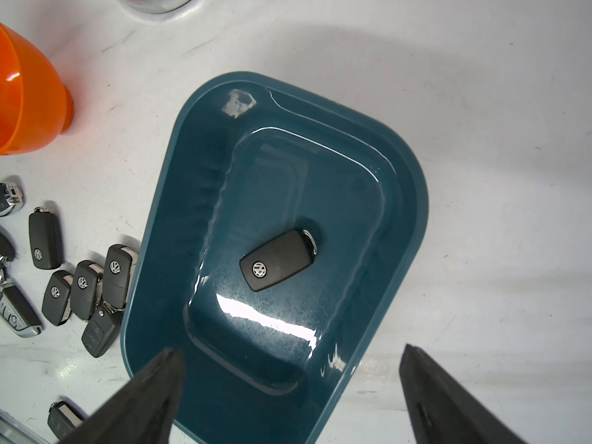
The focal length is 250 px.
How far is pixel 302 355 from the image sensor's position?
0.230m

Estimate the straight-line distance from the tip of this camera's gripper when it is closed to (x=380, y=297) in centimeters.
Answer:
7.4

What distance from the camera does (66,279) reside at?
0.931ft

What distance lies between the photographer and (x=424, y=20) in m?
0.178

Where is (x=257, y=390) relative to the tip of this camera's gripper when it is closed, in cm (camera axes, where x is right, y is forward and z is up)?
(-3.5, 14.1, -9.9)

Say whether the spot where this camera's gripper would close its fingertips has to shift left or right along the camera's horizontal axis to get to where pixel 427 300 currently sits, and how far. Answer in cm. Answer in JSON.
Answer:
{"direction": "right", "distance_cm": 10.7}

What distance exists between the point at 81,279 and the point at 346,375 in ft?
0.975

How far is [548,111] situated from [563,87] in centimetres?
1.4

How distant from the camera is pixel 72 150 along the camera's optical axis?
27.3 centimetres

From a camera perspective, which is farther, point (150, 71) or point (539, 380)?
point (150, 71)

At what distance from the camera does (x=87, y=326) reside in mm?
279

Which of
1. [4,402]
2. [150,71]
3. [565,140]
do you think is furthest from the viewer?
[4,402]

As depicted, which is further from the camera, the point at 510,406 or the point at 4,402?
the point at 4,402

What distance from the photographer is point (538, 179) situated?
174 mm

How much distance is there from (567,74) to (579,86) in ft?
0.034

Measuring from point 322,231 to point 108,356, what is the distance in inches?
12.04

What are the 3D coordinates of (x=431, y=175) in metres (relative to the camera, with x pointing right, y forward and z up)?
(0.101, 0.189, 0.033)

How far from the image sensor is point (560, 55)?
0.163m

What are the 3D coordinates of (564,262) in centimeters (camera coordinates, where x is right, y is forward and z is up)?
(18.4, 17.6, -2.6)

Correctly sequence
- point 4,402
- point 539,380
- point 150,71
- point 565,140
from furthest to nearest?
point 4,402, point 150,71, point 539,380, point 565,140

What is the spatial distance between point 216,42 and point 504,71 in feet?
0.729

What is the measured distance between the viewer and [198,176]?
0.198 meters

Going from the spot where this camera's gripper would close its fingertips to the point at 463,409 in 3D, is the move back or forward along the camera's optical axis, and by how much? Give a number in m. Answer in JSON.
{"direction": "back", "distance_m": 0.029}

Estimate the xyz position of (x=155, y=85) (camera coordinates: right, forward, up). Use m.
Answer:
(-0.138, 0.237, 0.124)

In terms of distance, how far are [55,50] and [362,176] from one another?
35.1 cm

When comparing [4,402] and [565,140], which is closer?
[565,140]

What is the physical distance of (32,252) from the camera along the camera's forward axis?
28.6cm
